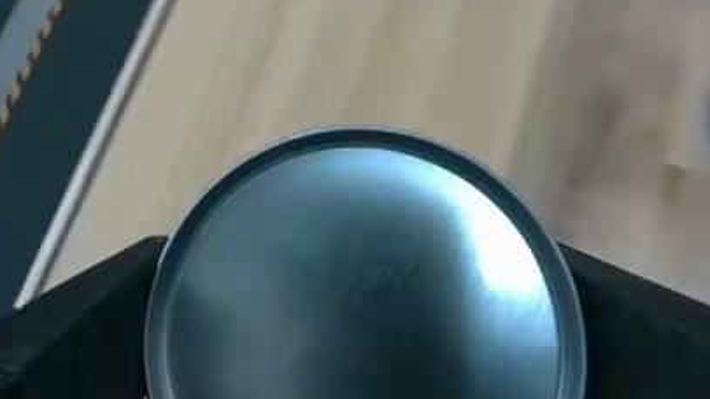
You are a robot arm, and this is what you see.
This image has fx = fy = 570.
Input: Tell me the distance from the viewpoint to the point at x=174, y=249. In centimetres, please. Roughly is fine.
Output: 9 cm.
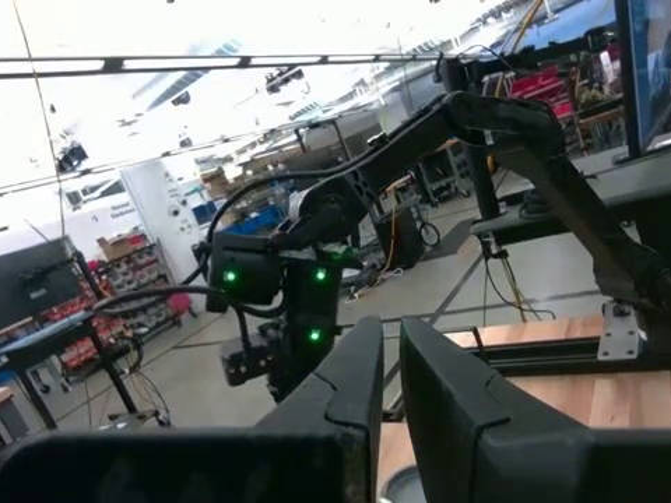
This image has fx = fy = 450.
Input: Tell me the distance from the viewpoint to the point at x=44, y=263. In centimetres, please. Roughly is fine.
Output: 304 cm.
